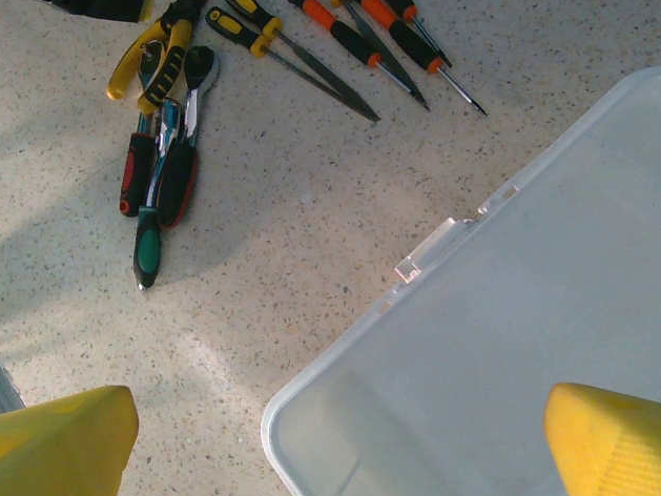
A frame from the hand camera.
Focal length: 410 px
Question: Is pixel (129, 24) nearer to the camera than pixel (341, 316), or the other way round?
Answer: Pixel (341, 316)

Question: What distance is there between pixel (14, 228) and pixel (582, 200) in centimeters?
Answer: About 45.6 cm

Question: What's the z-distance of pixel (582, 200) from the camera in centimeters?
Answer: About 24.4 cm

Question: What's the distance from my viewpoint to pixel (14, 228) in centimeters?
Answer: About 37.1 cm

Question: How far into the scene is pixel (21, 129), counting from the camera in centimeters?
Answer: About 38.9 cm

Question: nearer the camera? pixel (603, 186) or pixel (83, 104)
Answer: Pixel (603, 186)

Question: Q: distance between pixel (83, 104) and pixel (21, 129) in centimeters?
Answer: About 7.3 cm

